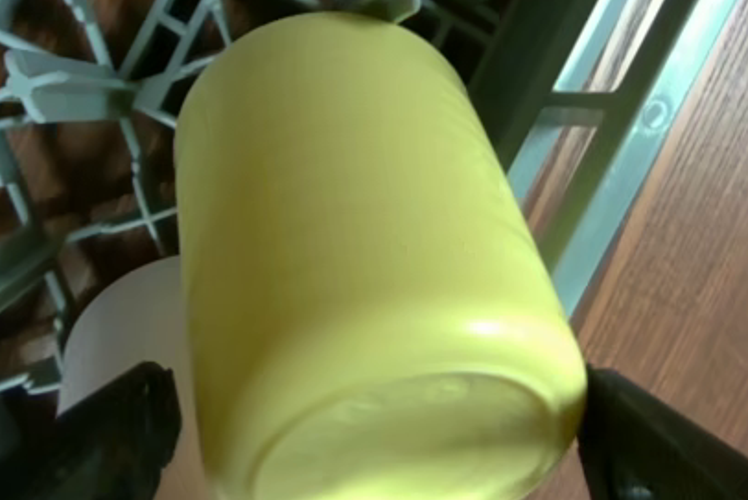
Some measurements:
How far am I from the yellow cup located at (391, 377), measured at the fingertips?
2 cm.
